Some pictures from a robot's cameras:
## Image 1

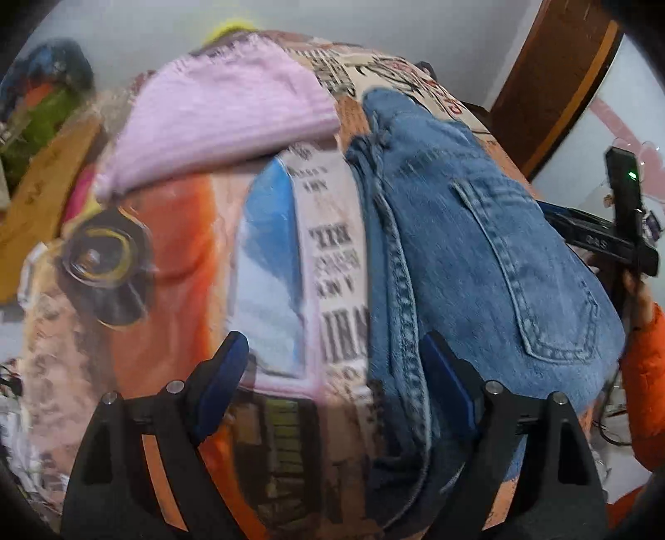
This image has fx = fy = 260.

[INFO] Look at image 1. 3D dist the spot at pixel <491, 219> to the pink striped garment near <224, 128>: 25.6 centimetres
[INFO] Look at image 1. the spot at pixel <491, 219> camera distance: 12.7 centimetres
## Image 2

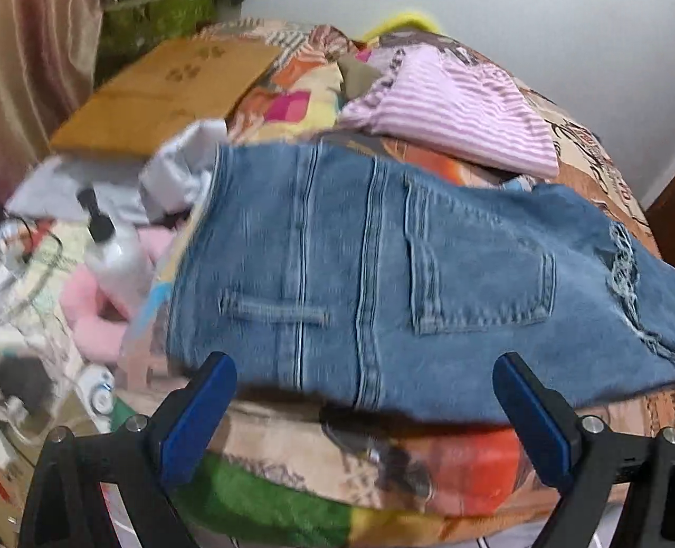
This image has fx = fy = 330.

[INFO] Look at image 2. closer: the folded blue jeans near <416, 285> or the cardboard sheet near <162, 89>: the folded blue jeans
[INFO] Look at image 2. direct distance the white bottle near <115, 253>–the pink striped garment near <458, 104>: 44.1 centimetres
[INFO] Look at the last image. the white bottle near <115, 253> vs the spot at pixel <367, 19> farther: the spot at pixel <367, 19>
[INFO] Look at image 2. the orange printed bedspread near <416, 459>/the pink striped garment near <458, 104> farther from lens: the pink striped garment
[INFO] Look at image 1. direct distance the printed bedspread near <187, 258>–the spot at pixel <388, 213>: 16.3 centimetres
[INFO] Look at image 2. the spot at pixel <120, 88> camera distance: 46.2 centimetres
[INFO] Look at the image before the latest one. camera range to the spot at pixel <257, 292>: 15.6 centimetres
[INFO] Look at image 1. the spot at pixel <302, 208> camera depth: 19.2 centimetres
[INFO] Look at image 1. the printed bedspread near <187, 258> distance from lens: 19.1 centimetres
